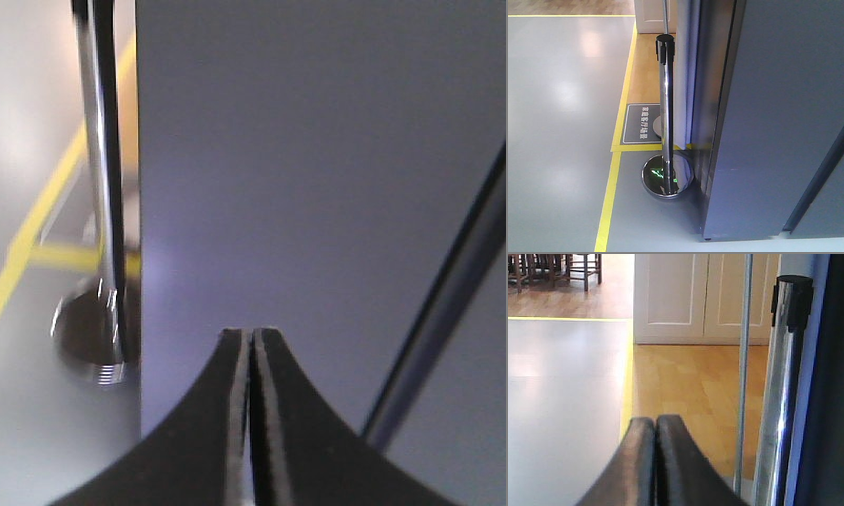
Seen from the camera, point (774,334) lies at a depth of 0.85 m.
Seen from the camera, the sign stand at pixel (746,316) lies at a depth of 1.14 m.
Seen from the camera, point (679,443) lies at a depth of 0.10 m.
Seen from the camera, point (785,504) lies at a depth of 1.25 m.
